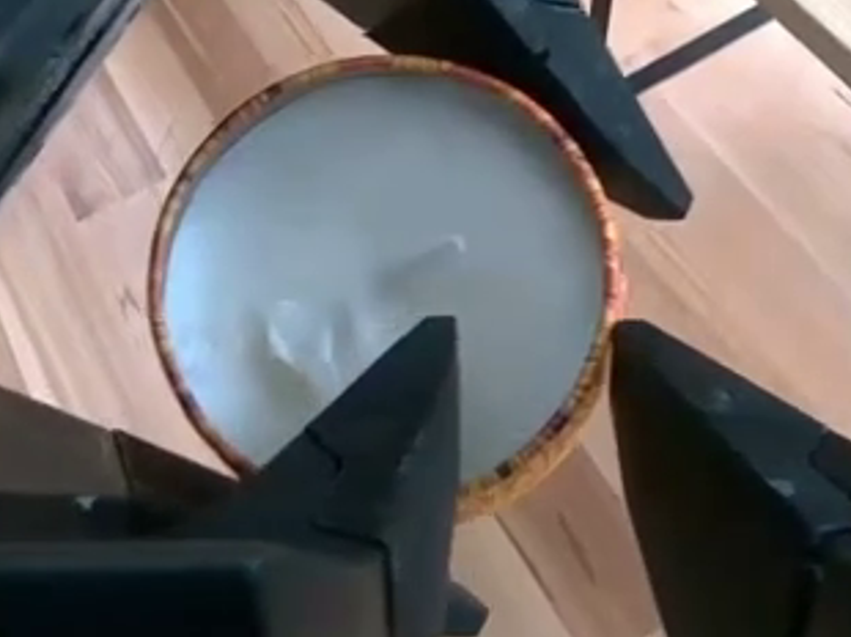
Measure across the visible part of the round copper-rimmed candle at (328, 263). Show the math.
Physical size ≈ 6.3 cm
Edges: (156, 228), (613, 322)
Size in the image = √((613 − 156)² + (322 − 228)²) = 467 px
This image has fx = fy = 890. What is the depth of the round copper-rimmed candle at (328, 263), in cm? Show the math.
Depth = focal length × physical size / size in the image = 890 × 6.3 / 467 = 12.0 cm
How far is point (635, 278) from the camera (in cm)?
38.6
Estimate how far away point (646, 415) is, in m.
0.089
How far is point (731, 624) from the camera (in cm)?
7.1
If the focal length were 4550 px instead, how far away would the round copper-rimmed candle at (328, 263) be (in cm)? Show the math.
Depth = focal length × physical size / size in the image = 4550 × 6.3 / 467 = 61.4 cm
